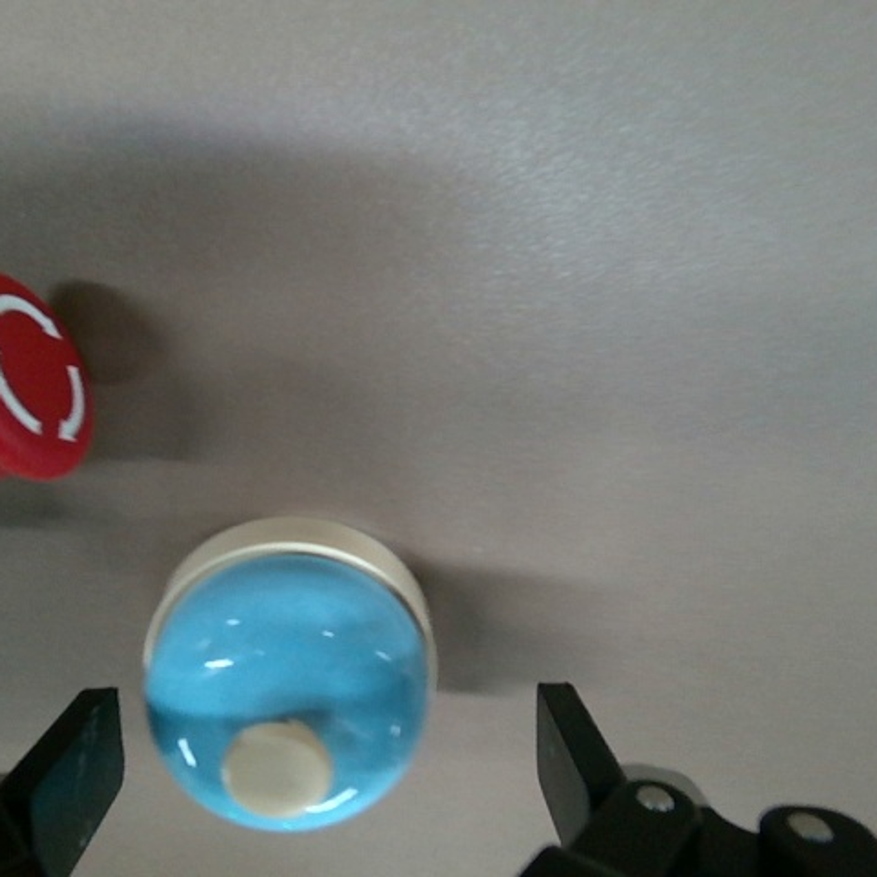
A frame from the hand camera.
the bell at (289, 686) alignment move from the gripper's centerline (m; positive means right and down): [-0.005, -0.018]
